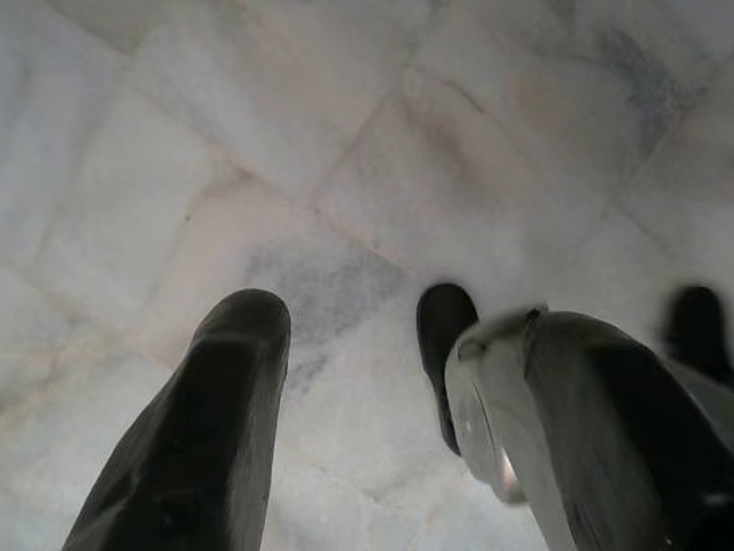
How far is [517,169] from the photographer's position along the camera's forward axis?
2.034 feet

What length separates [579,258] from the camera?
62.4 cm

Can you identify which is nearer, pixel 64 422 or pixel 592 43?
pixel 592 43

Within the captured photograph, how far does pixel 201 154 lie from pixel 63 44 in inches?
8.45

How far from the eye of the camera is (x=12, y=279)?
65.8cm

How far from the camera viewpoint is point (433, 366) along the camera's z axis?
22.80 inches

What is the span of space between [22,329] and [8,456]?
161 mm

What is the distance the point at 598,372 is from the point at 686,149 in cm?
64.4

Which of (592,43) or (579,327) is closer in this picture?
(579,327)

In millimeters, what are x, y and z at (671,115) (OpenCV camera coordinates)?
(341, -179, 609)

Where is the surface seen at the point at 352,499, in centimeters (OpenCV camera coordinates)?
(-1.7, 26.7, 65.5)

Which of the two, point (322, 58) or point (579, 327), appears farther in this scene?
point (322, 58)

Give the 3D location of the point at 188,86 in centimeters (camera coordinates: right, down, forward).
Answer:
(-21.1, -22.3, 63.2)

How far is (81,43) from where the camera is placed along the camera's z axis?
63.6cm

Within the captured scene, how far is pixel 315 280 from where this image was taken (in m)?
0.640

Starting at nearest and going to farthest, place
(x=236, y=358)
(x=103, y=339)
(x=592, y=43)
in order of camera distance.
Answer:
(x=236, y=358), (x=592, y=43), (x=103, y=339)

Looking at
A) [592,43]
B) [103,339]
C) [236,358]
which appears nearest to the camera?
[236,358]

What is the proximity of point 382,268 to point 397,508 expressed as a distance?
0.940 feet

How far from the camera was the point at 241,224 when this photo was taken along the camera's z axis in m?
0.639

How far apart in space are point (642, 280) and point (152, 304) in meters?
0.573

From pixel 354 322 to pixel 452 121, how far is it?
25.7 centimetres

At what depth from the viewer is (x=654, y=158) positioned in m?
0.613

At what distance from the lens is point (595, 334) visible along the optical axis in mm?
85
